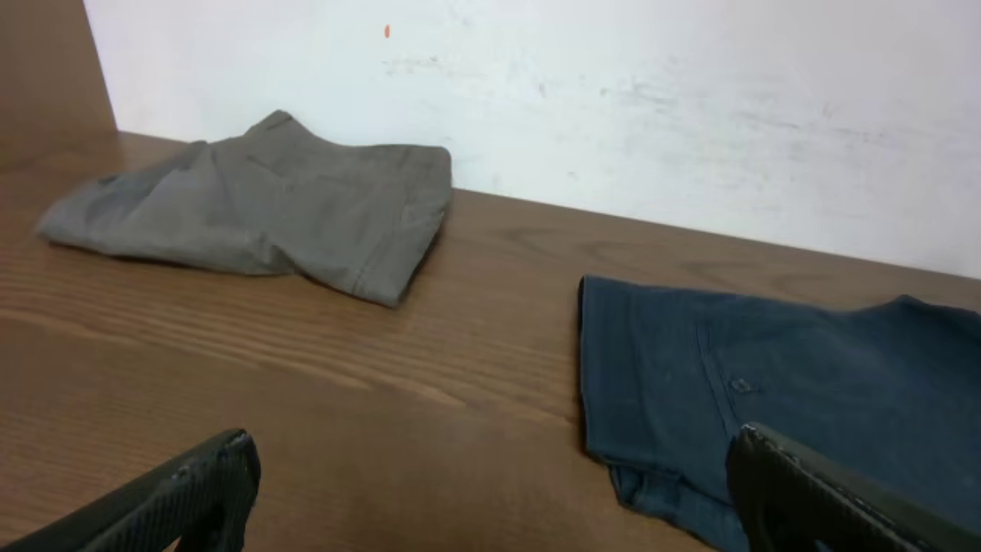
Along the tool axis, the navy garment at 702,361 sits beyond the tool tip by 9.2 inches.
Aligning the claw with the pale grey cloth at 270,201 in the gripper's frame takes 8.2 inches left and 2.7 inches down.
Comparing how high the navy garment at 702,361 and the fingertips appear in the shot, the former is higher.
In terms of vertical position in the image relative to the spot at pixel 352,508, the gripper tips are further up.
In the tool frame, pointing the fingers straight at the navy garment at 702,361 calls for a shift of 6.1 inches right and 5.7 inches down.
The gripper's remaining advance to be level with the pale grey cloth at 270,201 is 14.8 inches.
